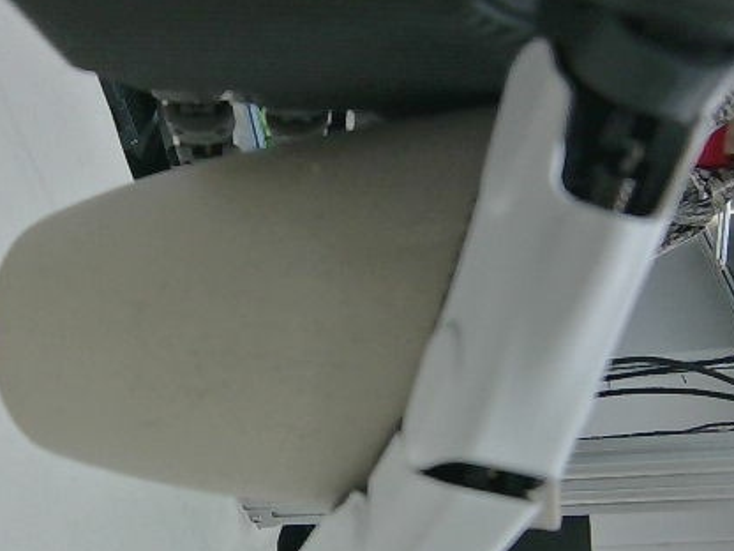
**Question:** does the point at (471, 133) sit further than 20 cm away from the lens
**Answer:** no

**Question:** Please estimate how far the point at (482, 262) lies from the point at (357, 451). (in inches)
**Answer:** 1.5 in

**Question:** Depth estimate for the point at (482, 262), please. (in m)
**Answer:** 0.085 m

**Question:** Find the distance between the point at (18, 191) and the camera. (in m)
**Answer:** 0.433 m

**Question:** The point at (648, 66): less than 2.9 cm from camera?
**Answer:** no

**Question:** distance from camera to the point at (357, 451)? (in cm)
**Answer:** 10.9 cm

